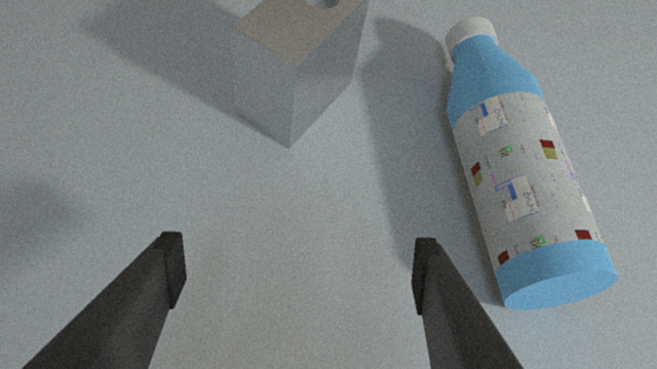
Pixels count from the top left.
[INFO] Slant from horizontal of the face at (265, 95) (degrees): 90°
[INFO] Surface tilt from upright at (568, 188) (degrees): 74°
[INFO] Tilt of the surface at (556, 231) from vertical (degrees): 75°
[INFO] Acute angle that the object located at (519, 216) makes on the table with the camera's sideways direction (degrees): 82°
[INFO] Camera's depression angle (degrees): 59°
